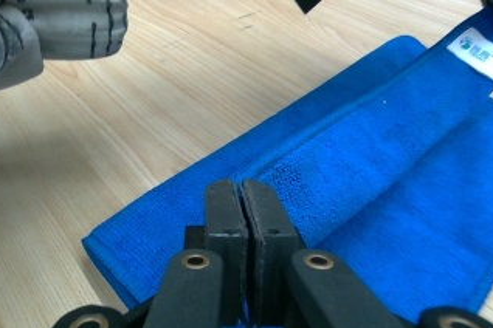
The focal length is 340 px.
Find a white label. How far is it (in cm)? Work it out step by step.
Pixel: (481, 51)
Endpoints: (471, 67), (489, 40)
Apparent size = √((489 - 471)² + (67 - 40)²) = 32 px
Real size ≈ 2.0 cm
Distance = focal length · real size / apparent size = 340 · 2.0 / 32 = 21.2 cm
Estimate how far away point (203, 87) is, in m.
0.276
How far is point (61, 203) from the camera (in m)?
0.202
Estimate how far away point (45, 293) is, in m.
0.167
